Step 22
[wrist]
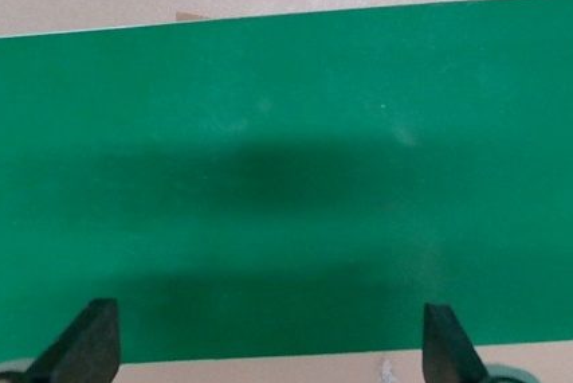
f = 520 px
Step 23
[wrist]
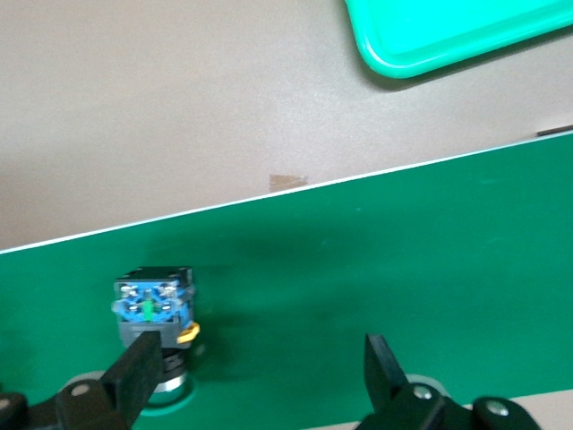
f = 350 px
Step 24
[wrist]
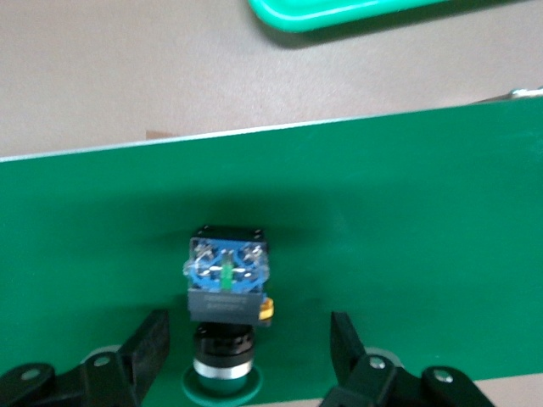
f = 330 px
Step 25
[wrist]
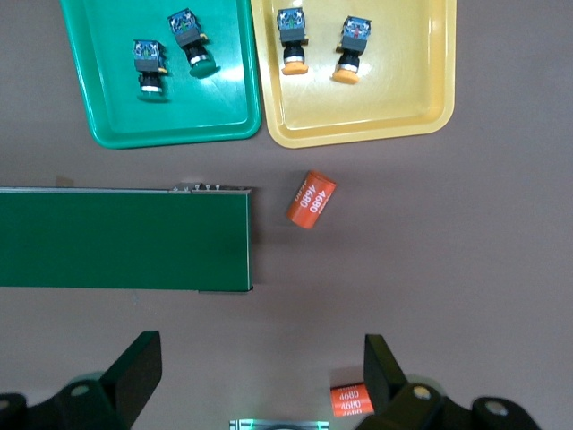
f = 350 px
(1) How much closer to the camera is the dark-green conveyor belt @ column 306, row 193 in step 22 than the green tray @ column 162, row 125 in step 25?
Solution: 12 inches
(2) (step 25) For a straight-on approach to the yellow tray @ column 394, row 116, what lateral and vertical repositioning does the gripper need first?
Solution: right 7 inches and up 7 inches
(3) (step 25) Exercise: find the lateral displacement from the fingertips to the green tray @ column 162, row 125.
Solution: left 7 inches
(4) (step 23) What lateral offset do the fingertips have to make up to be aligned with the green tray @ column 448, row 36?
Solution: right 5 inches
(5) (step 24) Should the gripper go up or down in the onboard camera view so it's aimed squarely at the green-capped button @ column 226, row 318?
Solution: up
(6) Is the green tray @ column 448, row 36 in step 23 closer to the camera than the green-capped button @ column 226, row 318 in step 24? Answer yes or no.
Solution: no
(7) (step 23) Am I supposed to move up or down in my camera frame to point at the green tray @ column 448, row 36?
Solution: up
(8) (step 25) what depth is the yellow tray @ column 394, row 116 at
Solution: 20 inches
